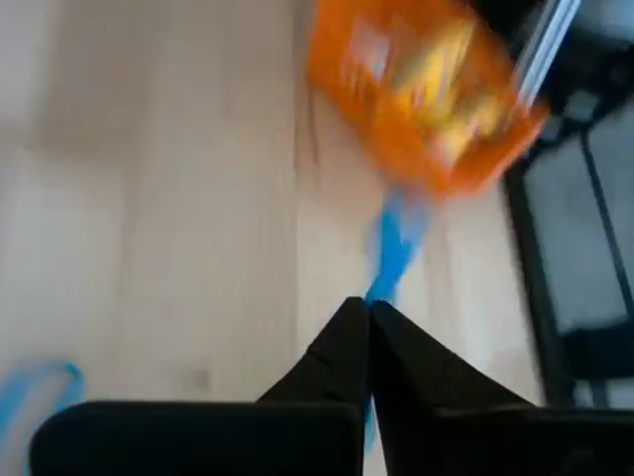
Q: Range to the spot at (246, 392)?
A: 19.2 cm.
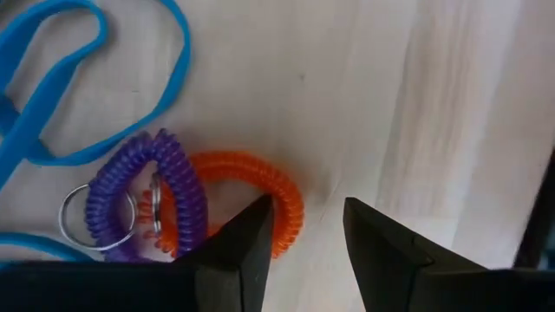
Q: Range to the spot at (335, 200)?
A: 10.5 cm.
